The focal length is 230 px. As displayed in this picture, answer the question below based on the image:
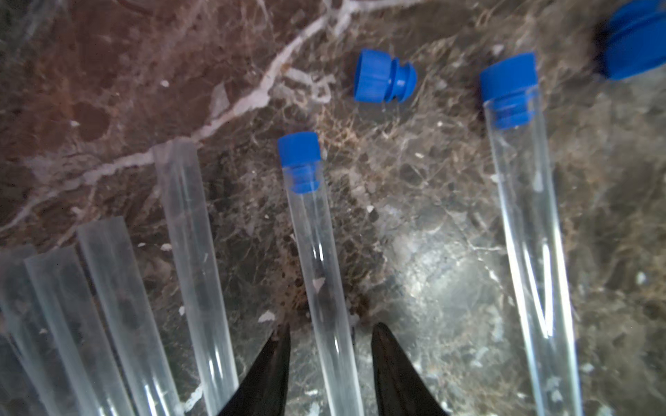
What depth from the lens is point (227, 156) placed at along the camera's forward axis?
3.93 inches

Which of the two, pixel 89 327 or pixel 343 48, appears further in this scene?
pixel 89 327

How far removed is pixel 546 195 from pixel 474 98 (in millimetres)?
45

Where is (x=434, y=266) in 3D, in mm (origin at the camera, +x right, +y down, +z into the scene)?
(45, 26, 98)

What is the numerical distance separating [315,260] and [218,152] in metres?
0.060

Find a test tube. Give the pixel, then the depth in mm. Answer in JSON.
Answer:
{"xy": [321, 274], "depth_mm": 102}

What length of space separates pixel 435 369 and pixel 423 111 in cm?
10.4

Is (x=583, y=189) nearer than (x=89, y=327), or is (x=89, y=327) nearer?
(x=583, y=189)

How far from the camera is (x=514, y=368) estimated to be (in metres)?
0.101

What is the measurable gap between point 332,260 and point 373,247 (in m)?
0.019

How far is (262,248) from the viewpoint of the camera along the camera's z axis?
103mm

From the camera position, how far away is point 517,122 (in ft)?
0.259

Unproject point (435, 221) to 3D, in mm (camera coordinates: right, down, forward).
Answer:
(45, 8, 96)

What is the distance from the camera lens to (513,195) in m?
0.091

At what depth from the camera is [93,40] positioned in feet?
0.322

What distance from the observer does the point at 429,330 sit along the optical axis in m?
0.102

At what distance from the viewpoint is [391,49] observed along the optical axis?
9.0cm
